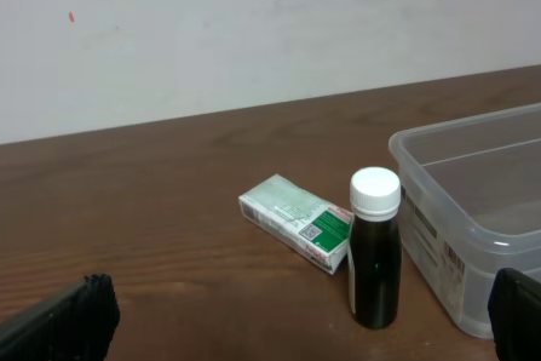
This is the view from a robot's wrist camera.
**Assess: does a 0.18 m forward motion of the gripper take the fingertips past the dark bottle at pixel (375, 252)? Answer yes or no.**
Yes.

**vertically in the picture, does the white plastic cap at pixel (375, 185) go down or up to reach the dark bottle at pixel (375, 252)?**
Down.

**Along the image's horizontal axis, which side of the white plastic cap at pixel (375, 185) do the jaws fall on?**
Left.

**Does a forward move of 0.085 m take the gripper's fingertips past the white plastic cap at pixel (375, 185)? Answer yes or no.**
No.

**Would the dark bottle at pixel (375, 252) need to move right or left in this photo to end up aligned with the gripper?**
Left.

